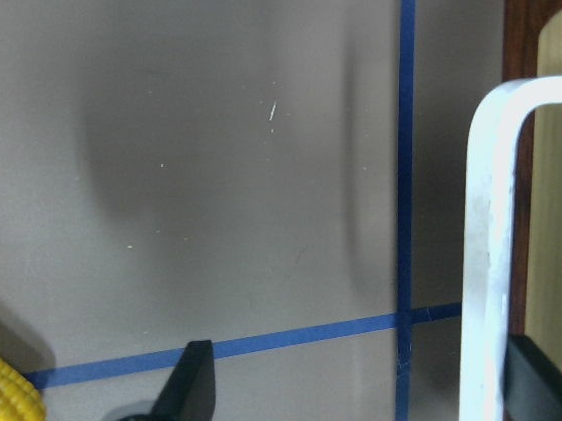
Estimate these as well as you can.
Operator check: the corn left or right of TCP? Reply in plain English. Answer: Relative to the end effector, the corn falls on the left.
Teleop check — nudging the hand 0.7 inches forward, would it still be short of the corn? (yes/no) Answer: Yes
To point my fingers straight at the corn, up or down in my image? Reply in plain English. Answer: Per the wrist feed, pointing the jaws at the corn needs a move down.
